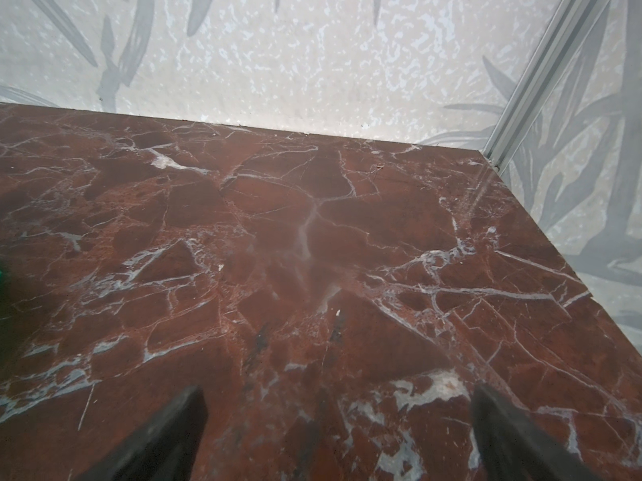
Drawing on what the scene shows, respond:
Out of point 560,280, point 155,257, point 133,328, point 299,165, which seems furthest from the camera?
point 299,165

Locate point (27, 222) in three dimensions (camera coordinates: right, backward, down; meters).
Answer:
(-0.246, -0.242, -0.014)

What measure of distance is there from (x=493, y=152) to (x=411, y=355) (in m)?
0.39

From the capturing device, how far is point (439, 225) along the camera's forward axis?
0.29 m

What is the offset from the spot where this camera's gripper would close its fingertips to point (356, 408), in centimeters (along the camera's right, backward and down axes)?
(1.8, -7.2, 4.6)

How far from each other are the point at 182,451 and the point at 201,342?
10.9cm

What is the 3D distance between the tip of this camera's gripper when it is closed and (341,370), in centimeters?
9.2

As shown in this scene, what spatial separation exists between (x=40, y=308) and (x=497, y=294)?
348mm

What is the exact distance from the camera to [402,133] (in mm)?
438

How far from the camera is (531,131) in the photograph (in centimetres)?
39.1

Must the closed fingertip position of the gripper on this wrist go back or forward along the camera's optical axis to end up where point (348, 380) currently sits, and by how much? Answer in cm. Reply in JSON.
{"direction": "forward", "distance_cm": 8.2}

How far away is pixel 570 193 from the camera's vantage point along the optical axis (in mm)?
333

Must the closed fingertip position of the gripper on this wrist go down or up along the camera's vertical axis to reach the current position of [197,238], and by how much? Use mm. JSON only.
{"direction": "up", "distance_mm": 52}

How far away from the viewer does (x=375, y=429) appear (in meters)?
0.16

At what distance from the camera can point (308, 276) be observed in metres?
0.23

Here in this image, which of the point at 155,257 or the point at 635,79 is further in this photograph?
the point at 635,79

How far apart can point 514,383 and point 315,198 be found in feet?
0.75

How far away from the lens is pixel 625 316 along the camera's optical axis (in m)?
0.27

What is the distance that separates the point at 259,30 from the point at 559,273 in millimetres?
435

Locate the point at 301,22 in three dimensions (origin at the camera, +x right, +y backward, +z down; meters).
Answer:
(-0.024, -0.347, -0.260)

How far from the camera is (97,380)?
0.546ft

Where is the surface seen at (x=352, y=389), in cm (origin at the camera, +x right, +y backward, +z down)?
(2.1, -17.3, 9.0)

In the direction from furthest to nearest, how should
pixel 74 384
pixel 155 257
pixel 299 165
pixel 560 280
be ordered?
pixel 299 165, pixel 560 280, pixel 155 257, pixel 74 384

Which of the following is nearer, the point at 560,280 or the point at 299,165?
the point at 560,280

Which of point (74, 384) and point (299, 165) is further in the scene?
point (299, 165)

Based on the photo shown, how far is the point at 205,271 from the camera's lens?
0.735ft

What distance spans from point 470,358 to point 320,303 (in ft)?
0.38
